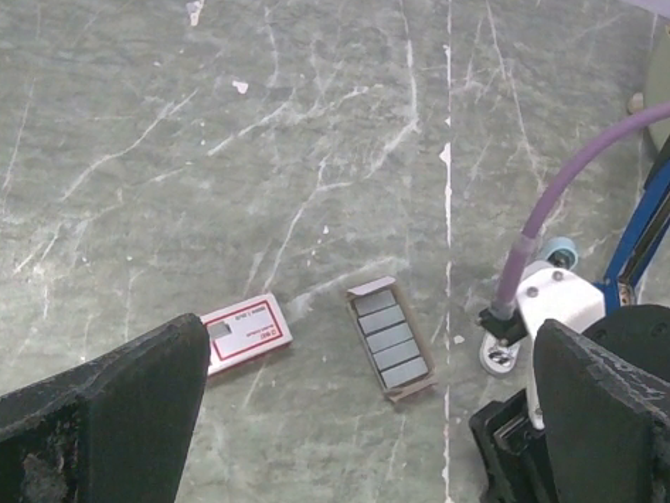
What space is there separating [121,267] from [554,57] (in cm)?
47.0

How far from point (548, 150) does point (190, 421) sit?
496mm

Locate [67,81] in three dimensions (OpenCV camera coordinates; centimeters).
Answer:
(-18.9, -12.1, 45.4)

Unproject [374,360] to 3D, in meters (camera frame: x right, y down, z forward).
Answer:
(0.029, 0.076, 0.427)

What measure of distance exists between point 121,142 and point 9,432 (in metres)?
0.394

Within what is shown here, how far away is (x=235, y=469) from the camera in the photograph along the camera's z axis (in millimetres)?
378

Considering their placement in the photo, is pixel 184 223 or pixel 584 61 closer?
pixel 184 223

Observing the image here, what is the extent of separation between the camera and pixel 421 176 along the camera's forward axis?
19.92 inches

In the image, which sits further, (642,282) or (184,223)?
(642,282)

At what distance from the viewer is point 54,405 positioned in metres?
0.092

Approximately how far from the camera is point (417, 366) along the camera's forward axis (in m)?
0.432

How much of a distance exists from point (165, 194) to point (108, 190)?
0.119 feet

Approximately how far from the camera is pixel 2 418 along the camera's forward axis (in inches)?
3.47

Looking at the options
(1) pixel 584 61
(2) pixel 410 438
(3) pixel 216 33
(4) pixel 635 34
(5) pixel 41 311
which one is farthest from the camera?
(4) pixel 635 34

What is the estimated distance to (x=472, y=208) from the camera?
50.7 cm

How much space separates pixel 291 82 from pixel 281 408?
0.863ft

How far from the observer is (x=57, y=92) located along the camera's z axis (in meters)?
0.448

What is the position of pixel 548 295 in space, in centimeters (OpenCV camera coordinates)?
(11.0, 2.3, 30.5)

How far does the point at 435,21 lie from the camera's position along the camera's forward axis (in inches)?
23.06

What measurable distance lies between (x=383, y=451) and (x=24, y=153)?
309mm

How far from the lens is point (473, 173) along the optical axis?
0.522m

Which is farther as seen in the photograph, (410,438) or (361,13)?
(361,13)

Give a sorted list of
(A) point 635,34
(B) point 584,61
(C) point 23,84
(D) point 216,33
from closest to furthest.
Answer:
(C) point 23,84
(D) point 216,33
(B) point 584,61
(A) point 635,34
